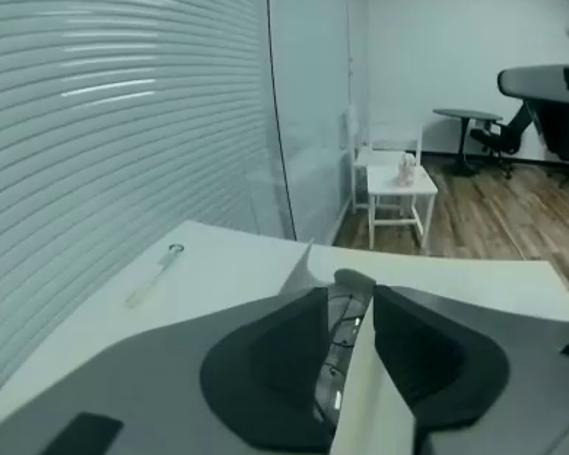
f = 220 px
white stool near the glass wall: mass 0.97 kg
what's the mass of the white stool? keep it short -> 0.97 kg
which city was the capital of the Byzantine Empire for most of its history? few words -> Constantinople
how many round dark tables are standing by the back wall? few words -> Just one
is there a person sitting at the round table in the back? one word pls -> No
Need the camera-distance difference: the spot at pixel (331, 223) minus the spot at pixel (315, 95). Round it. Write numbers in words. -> eighteen inches
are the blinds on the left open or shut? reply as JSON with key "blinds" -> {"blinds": "shut"}
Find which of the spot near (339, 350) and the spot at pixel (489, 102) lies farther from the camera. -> the spot at pixel (489, 102)
